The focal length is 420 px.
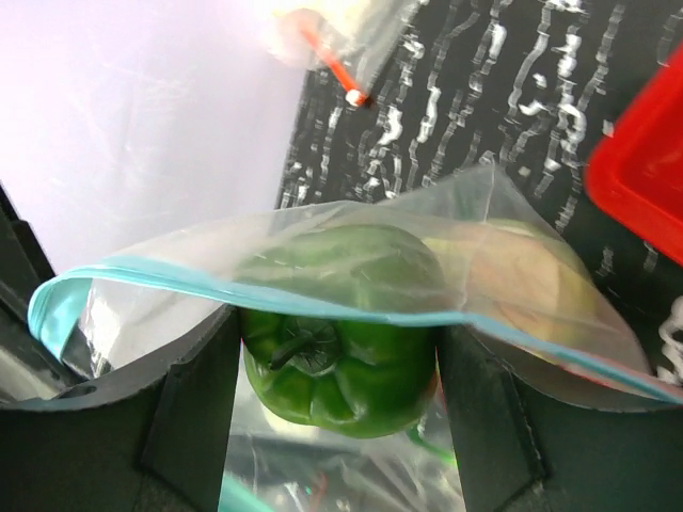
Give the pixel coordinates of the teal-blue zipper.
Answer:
(319, 305)

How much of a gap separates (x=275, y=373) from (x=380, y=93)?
407 millimetres

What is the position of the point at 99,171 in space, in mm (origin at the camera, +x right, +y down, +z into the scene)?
(-330, -120, 556)

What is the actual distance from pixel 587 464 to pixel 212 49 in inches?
25.79

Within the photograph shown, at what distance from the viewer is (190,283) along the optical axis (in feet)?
0.332

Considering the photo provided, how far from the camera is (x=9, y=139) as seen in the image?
497 mm

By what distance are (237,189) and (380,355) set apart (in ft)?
1.920

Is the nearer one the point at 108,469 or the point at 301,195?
the point at 108,469

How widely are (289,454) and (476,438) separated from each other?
15.46 inches

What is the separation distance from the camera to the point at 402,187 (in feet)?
1.359

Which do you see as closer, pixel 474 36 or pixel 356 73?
pixel 474 36

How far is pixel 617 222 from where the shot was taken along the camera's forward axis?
0.251 meters

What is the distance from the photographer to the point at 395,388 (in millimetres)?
122

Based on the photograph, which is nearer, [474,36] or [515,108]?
[515,108]

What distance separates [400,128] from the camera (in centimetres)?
42.7

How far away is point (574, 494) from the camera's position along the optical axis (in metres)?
0.062

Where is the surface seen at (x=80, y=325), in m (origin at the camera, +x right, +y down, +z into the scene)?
(-0.073, 0.018, 0.113)

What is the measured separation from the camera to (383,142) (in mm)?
448

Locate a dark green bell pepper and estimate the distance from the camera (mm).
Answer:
(339,356), 125 mm
